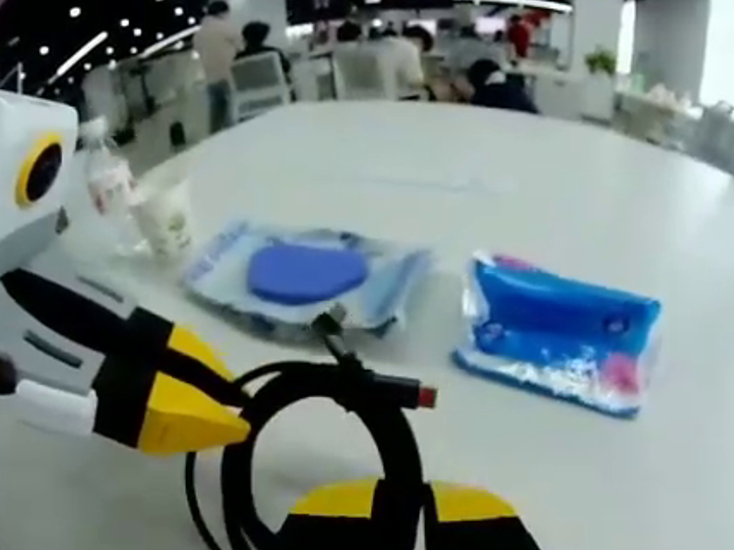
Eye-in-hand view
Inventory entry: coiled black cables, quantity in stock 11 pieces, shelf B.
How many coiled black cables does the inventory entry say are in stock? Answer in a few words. 11 pieces
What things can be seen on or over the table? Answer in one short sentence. There are two blue packets, a coiled black cable, a clear bottle, a cup and black-and-yellow gripper parts.
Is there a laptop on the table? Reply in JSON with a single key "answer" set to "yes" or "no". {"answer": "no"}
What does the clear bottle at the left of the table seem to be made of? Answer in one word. Plastic
Report the depth value at the spot at pixel (490, 62). A rough figure will do. Tell me briefly. 7 ft.
Depth reading at the paper cup near (165, 217)? A rough figure will do. Tell me briefly. Estimated at 1 ft.
What's the as-the-crow-flies distance from the spot at pixel (373, 98) to the plastic bottle near (109, 174)? A rough figure will do. Tell me briefly. Around 8 ft, point to point.
